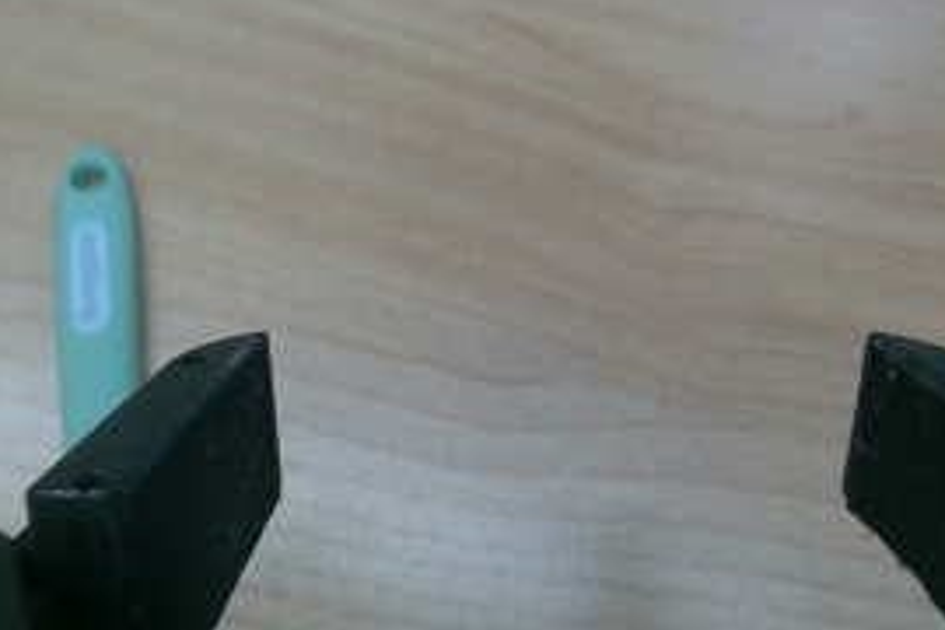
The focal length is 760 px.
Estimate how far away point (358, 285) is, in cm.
15.6
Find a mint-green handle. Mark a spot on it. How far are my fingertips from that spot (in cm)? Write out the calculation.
Where the fingertips would meet: at (558, 383), depth ≈ 11.2 cm
Mint-green handle: at (96, 260), depth ≈ 14.6 cm
Ahead = object depth - fingertip depth = 14.6 - 11.2 = 3.4 cm
Right of the fingertips ≈ -8.6 cm
Down from the fingertips ≈ -2.1 cm
Total distance = √(ahead² + right² + down²) = √(3.4² + (-8.6)² + (-2.1)²) = 9.5 cm
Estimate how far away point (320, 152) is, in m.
0.169
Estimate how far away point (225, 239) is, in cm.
15.7
